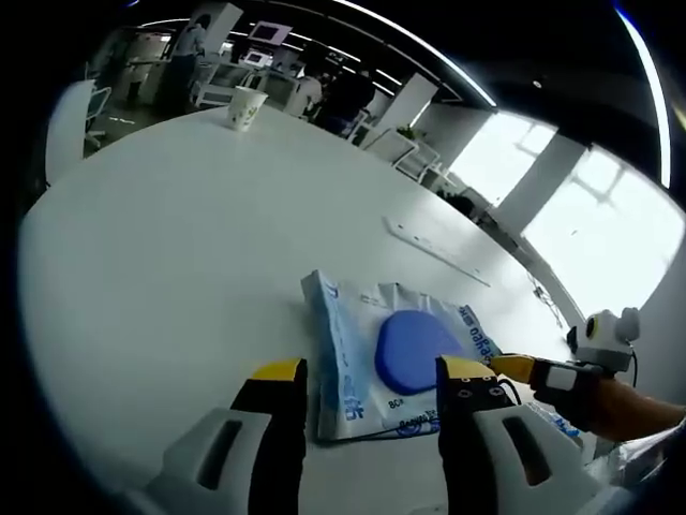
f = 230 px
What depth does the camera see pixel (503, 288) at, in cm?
52.7

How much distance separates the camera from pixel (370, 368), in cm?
13.8

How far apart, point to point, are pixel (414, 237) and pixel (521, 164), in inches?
137.3

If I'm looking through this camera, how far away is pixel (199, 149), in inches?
8.7

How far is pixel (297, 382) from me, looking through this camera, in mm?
88

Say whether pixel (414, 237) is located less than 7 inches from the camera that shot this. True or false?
false

